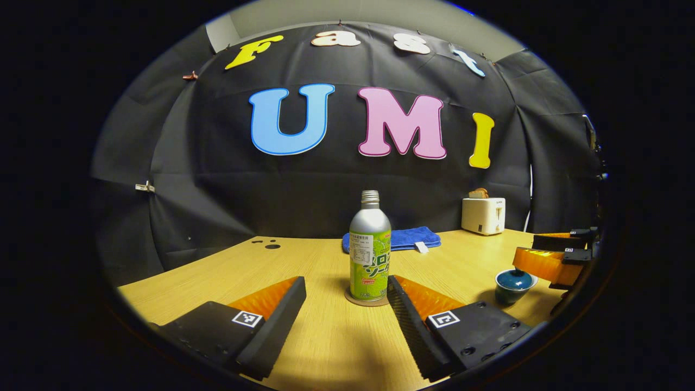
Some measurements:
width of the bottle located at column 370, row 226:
6.0 centimetres
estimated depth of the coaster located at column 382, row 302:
22.9 centimetres
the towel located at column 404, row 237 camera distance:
57.7 centimetres
